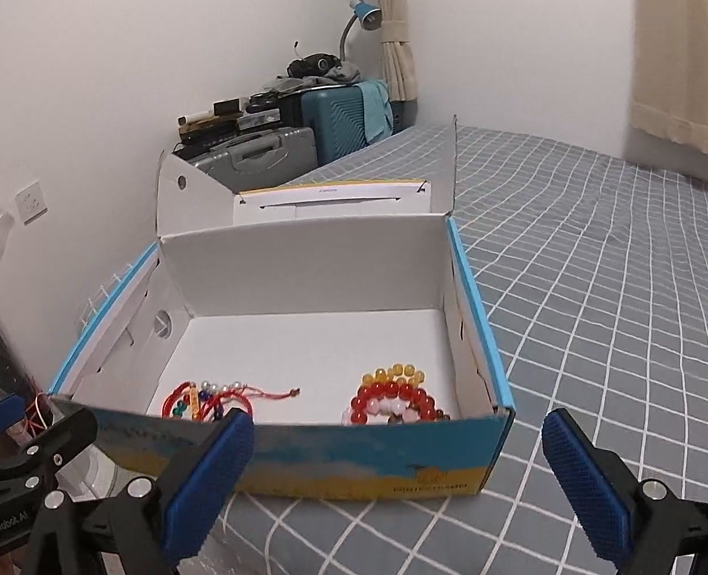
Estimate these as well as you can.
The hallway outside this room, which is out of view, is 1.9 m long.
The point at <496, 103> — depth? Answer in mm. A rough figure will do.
1125mm.
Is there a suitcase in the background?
Yes, there is a suitcase in the background.
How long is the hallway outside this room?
The hallway is 1.9 m long.
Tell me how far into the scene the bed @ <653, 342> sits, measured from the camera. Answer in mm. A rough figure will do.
317mm.
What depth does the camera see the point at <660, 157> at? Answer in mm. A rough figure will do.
800mm.
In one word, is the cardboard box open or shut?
Open
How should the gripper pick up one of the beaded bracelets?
Gently, without pulling the string
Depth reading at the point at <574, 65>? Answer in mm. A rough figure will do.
858mm.
